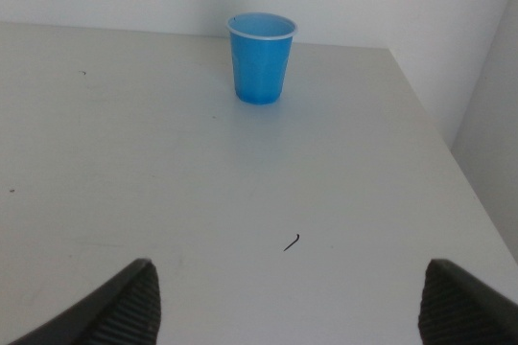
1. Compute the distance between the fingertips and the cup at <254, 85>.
36 cm
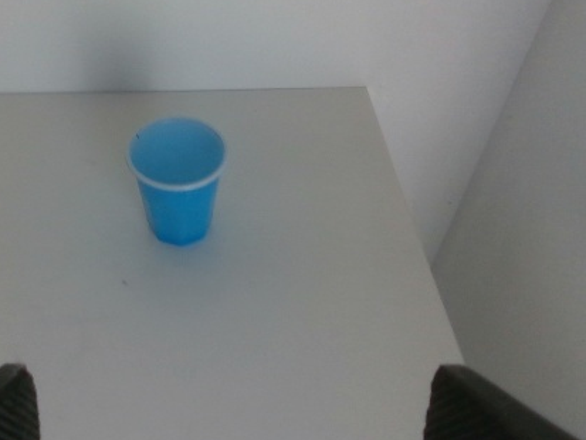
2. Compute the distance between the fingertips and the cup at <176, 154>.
37 cm
